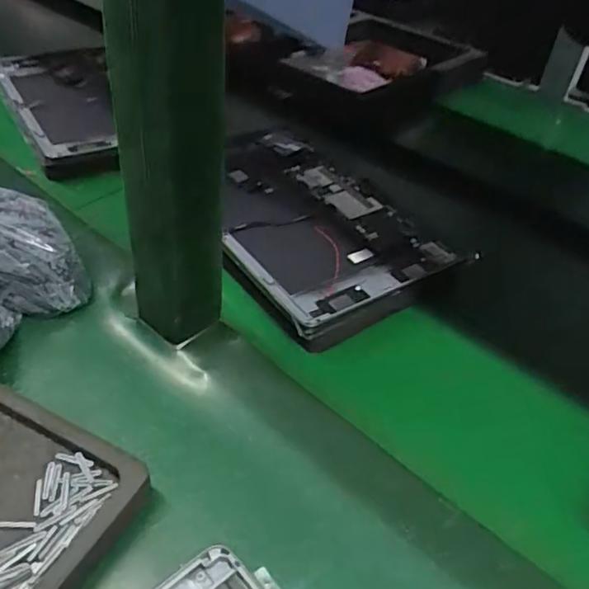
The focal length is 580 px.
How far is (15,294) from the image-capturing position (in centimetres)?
39.4

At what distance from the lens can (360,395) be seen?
0.399 meters

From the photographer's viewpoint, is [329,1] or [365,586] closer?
[365,586]

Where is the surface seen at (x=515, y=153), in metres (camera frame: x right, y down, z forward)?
(0.244, -0.156, 0.646)

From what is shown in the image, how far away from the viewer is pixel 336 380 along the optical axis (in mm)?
403

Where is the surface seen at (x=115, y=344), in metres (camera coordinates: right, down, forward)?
(-0.121, 0.034, 0.396)

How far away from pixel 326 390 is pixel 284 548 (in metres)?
0.116

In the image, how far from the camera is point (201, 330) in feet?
1.314

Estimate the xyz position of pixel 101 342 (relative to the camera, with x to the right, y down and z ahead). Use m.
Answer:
(-0.131, 0.033, 0.398)

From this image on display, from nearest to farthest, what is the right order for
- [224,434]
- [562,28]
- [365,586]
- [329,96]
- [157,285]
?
[365,586]
[224,434]
[157,285]
[329,96]
[562,28]

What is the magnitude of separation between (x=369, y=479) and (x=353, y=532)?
3.1 cm

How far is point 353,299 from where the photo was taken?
42.6cm

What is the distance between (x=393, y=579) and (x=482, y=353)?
0.659ft

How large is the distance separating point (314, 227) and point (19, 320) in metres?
0.235

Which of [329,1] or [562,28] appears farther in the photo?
[562,28]

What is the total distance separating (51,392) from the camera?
36.8cm

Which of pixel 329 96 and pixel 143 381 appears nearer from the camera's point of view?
pixel 143 381

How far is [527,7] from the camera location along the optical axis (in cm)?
85.1

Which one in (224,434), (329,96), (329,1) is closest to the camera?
(224,434)

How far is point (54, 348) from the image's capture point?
15.64 inches

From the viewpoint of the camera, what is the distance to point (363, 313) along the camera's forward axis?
1.384ft

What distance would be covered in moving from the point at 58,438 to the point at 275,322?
0.548 feet
